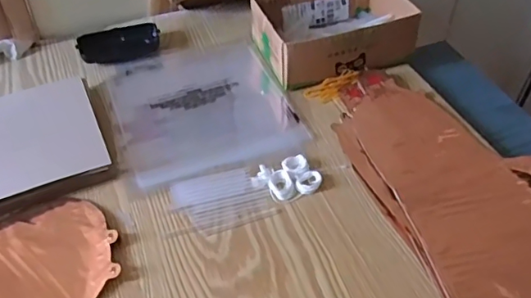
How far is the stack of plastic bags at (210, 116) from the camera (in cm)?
64.8
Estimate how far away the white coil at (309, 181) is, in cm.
54.3
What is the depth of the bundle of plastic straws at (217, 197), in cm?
53.7
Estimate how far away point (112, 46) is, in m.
0.716
